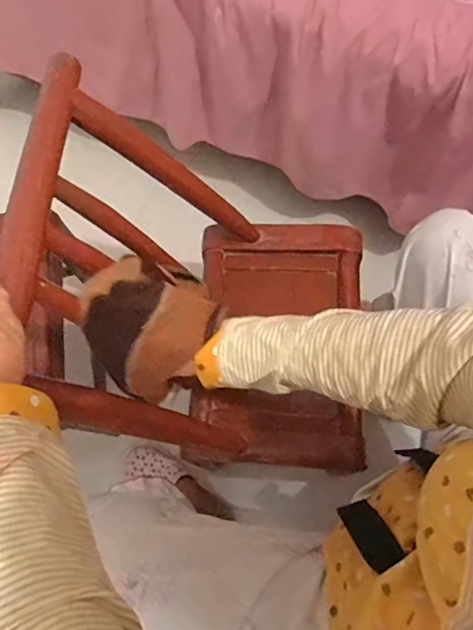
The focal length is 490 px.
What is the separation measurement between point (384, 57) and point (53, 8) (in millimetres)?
719

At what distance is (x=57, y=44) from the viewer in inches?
41.97

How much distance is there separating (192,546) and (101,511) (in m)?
0.100

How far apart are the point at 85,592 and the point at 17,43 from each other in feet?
3.878

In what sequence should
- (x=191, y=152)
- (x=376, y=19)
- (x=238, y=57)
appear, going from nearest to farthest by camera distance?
(x=376, y=19), (x=238, y=57), (x=191, y=152)

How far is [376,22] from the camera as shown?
681mm

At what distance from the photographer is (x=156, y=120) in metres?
1.006

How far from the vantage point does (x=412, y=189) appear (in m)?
0.874

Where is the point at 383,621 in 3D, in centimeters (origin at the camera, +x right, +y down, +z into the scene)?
(8.7, 18.2, 28.8)

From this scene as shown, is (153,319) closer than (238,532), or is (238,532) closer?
(153,319)

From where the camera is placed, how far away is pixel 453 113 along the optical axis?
2.346 feet

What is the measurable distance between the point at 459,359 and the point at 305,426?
0.370 metres

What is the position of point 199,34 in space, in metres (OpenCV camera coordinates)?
(-0.060, -0.457, 0.791)

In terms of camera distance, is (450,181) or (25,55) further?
(25,55)

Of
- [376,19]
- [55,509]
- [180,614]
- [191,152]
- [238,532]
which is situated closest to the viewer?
[55,509]

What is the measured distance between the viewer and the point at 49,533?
0.974 ft

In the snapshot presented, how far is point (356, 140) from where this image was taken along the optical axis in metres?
0.843

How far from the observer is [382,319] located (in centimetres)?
40.9

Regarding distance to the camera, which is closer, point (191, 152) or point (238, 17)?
point (238, 17)

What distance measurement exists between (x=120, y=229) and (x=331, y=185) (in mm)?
523

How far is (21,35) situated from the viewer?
1.068 metres

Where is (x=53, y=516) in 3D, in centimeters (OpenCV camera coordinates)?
(-11.7, 12.9, 31.1)

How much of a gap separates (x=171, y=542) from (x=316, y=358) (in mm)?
243
